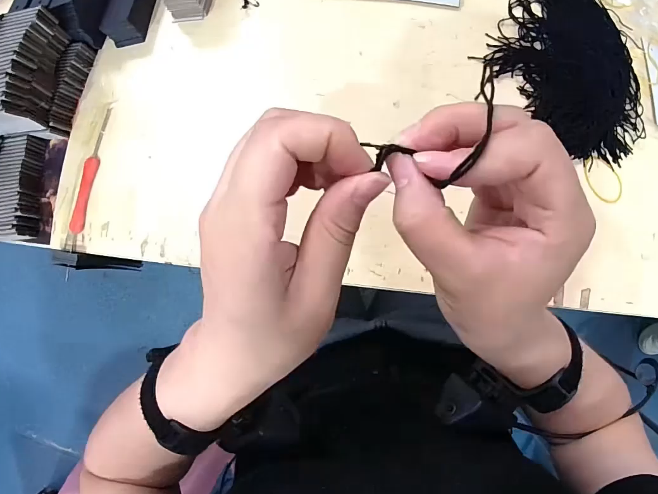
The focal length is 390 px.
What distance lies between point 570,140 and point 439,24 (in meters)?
0.157

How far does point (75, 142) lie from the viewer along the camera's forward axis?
290 mm

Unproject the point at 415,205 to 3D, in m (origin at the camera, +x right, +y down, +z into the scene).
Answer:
(0.030, -0.015, 0.132)

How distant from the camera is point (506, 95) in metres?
0.290

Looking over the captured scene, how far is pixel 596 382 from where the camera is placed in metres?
0.227

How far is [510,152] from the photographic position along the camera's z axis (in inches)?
4.43

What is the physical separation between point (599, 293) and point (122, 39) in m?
0.490

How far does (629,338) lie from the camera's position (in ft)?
3.332

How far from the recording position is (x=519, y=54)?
11.54 inches

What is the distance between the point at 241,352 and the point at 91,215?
226 millimetres

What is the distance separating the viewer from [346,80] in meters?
0.298

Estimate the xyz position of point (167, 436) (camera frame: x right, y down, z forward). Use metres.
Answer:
(-0.097, 0.106, 0.192)

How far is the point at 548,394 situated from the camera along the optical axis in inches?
7.73

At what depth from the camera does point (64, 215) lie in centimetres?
28.6

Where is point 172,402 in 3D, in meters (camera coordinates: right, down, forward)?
(-0.087, 0.081, 0.186)
